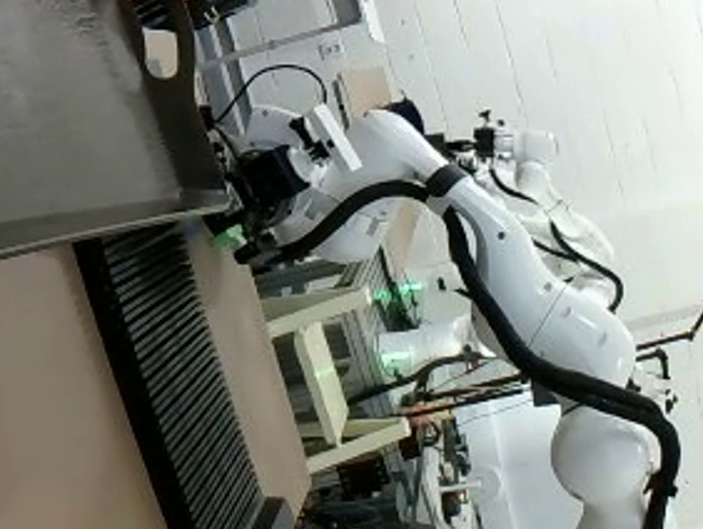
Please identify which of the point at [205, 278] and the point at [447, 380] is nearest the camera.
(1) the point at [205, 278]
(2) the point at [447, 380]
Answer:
(1)
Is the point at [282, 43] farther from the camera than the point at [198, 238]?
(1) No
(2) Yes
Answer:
(2)
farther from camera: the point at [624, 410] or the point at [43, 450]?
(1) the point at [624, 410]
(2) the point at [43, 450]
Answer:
(1)
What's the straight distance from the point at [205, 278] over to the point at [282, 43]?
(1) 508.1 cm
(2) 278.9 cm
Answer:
(2)
